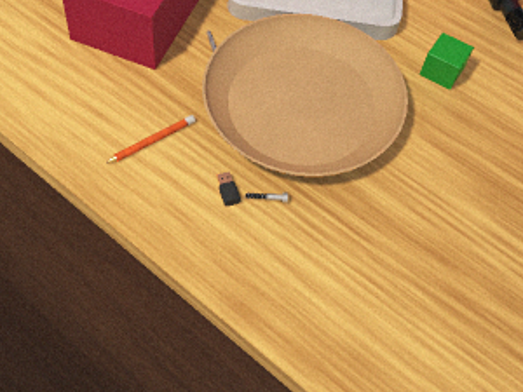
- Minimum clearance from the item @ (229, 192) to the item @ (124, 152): 2.4 inches
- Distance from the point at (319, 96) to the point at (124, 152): 7.8 inches
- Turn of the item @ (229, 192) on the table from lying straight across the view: 73°
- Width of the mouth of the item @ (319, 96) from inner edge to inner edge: 7.4 inches
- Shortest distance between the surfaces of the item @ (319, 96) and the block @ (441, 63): 1.2 inches
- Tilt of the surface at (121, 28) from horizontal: 90°
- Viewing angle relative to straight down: 30°
